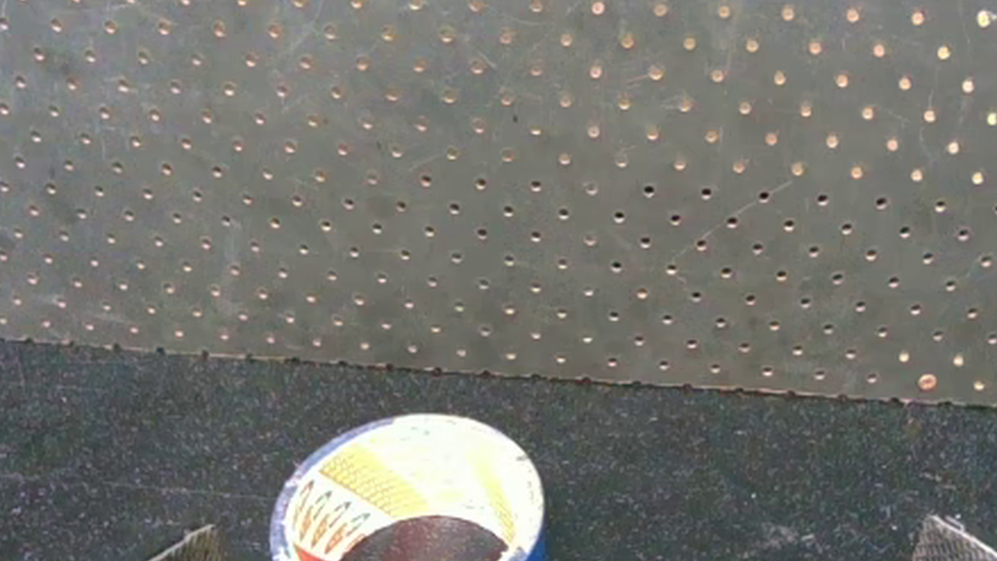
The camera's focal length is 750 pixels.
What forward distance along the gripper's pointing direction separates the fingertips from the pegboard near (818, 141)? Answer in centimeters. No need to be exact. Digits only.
24

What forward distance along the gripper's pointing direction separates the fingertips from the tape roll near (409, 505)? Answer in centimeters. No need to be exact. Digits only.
15

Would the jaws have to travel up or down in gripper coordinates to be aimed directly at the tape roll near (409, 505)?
down

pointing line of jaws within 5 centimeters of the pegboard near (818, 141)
no

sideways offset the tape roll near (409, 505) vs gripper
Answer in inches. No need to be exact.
left: 3

